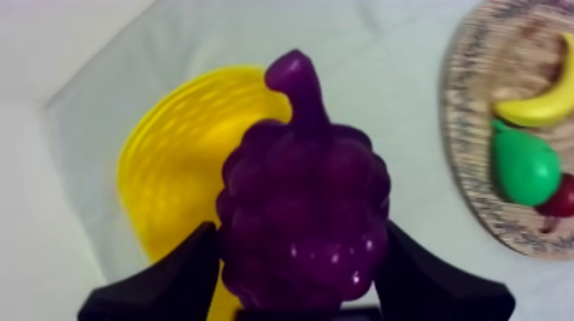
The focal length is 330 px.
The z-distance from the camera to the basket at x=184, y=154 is 37 centimetres.
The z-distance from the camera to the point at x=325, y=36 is 36 centimetres.
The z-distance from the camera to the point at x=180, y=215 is 35 centimetres.
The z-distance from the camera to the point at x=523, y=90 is 30 centimetres.
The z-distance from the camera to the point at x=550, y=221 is 28 centimetres.
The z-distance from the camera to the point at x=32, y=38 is 34 centimetres.
